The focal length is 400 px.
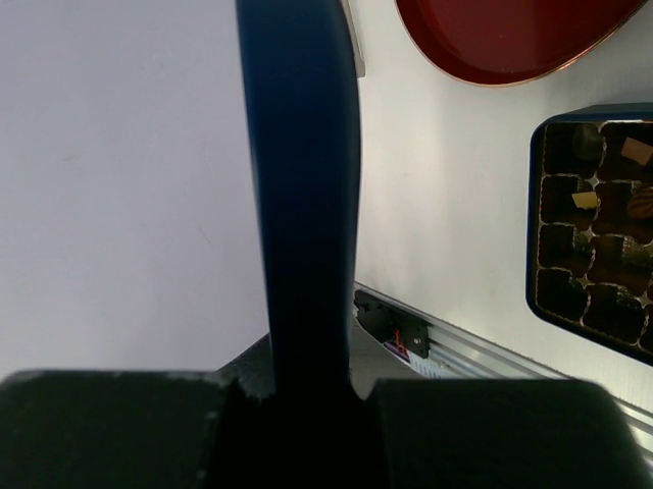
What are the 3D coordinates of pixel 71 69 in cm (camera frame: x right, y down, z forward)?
(-44.0, -30.0, 67.8)

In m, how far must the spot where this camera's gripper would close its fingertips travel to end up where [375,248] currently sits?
0.550

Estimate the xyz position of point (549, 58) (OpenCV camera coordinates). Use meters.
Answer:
(0.189, -0.159, 0.338)

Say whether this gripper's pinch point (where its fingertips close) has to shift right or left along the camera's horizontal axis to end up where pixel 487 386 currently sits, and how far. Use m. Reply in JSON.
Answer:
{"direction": "right", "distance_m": 0.016}

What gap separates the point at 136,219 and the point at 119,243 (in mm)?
56

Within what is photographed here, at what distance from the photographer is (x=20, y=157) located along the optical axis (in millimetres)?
667

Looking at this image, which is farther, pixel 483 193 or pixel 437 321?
pixel 437 321

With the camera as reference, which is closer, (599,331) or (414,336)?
(599,331)

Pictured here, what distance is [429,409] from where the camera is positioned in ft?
0.106

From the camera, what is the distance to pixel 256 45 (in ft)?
0.160

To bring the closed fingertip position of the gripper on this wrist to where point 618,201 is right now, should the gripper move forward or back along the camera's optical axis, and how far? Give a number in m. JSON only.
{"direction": "forward", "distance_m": 0.146}

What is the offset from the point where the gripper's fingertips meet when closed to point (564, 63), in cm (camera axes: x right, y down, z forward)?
(18.6, -15.8, 15.7)

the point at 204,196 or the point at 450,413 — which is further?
the point at 204,196

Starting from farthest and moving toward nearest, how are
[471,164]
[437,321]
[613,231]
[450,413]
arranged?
1. [437,321]
2. [471,164]
3. [613,231]
4. [450,413]

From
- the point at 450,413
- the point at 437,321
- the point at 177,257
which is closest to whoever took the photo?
the point at 450,413

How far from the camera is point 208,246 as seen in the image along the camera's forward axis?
0.854 meters

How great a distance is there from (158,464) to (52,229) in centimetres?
83.1

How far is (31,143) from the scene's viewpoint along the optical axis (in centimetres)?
67.0

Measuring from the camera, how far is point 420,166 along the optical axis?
529 millimetres

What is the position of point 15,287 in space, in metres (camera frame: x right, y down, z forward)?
(-0.551, 0.077, 0.697)

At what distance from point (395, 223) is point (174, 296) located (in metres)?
0.499

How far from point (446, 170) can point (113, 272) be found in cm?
64.3

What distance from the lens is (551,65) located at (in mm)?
328

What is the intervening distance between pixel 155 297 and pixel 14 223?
273mm

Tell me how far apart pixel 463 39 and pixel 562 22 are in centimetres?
10.4

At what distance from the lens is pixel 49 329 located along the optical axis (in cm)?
73.3

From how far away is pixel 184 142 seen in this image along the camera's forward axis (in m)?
0.791
